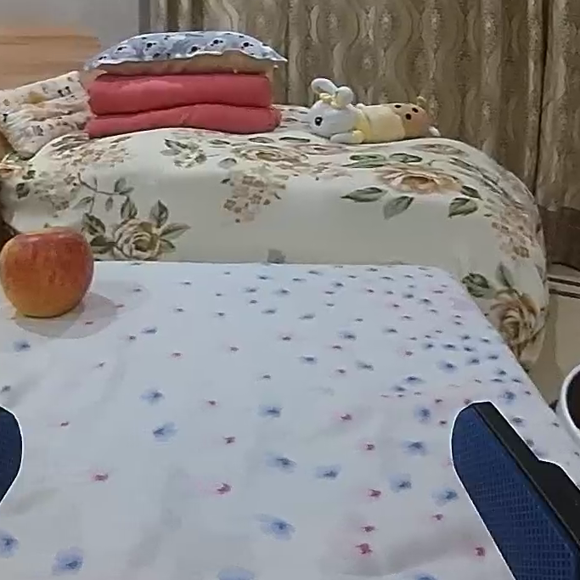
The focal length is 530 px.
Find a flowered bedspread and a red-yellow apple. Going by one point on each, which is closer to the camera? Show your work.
Flowered bedspread: at (288, 196), depth ≈ 109.8 cm
Red-yellow apple: at (47, 265), depth ≈ 43.8 cm
Depths: 43.8 < 109.8
Answer: red-yellow apple
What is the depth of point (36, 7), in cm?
185.7
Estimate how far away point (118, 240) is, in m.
1.300
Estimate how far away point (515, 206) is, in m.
1.097
